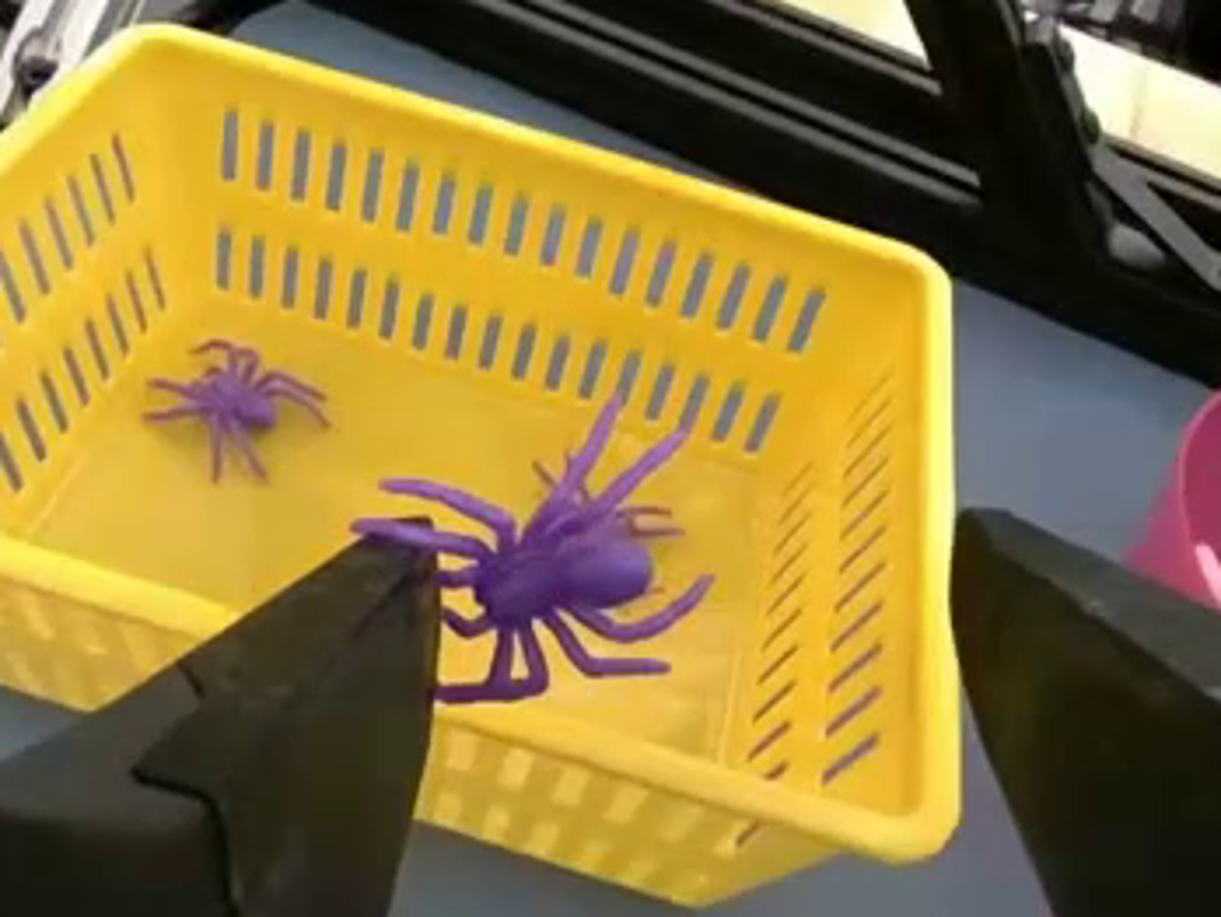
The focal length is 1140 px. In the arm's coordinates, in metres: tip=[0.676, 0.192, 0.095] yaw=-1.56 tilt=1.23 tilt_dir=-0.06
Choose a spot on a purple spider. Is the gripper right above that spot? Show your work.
Purple spider: at (232, 393)
Where the gripper would land: (631, 738)
Gap right in the image ≈ -0.065 m
Gap up in the image ≈ 0.092 m
Image right, in the arm's axes = (cos(yaw), sin(yaw)) = (cos(-1.56), sin(-1.56)) = (0.011, -1.000)
Image up, in the arm's axes = (-sin(yaw), cos(yaw)) = (1.000, 0.011)
Move = gap right · image right + gap up · image up = -0.065 · (0.011, -1.000) + 0.092 · (1.000, 0.011) = (0.091, 0.066) m
Goal = tip + move = (0.676, 0.192) + (0.091, 0.066) = (0.767, 0.258) m
Length of the move = √(0.091² + 0.066²) = 0.112 m
Lined up (within 0.02 m)? 0.112 ≥ 0.02, so no
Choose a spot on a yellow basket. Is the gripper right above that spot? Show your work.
Yellow basket: at (474, 271)
Where the gripper would land: (631, 738)
Gap right in the image ≈ -0.024 m
Gap up in the image ≈ 0.109 m
Image right, in the arm's axes = (cos(yaw), sin(yaw)) = (cos(-1.56), sin(-1.56)) = (0.011, -1.000)
Image up, in the arm's axes = (-sin(yaw), cos(yaw)) = (1.000, 0.011)
Move = gap right · image right + gap up · image up = -0.024 · (0.011, -1.000) + 0.109 · (1.000, 0.011) = (0.109, 0.025) m
Goal = tip + move = (0.676, 0.192) + (0.109, 0.025) = (0.785, 0.217) m
Length of the move = √(0.109² + 0.025²) = 0.112 m
Lined up (within 0.02 m)? 0.112 ≥ 0.02, so no
